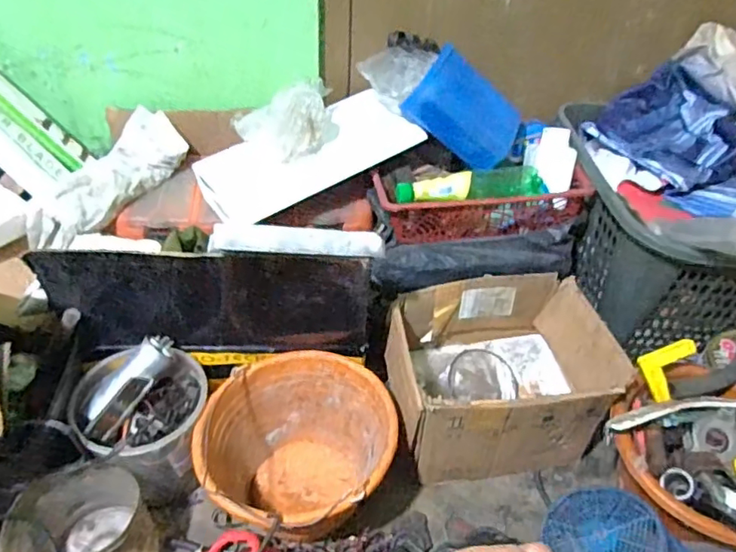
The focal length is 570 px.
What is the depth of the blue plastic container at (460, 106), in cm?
90.9
